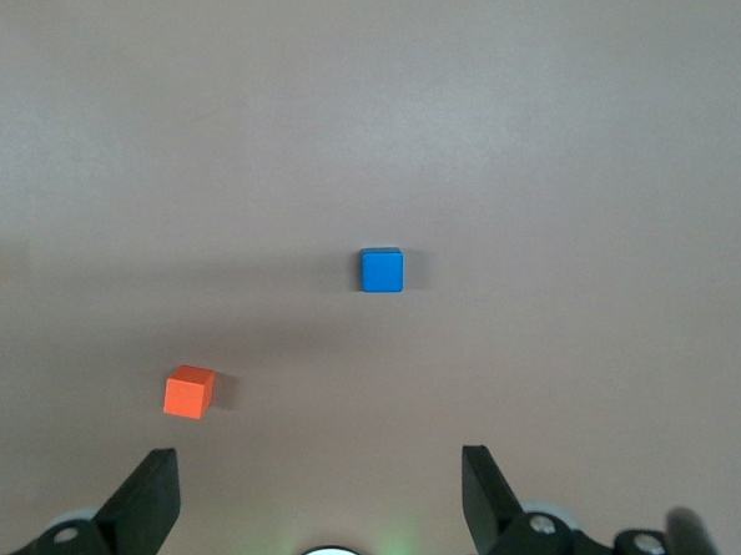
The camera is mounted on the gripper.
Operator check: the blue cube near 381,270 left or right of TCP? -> right
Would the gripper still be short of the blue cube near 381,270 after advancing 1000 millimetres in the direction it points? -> No.
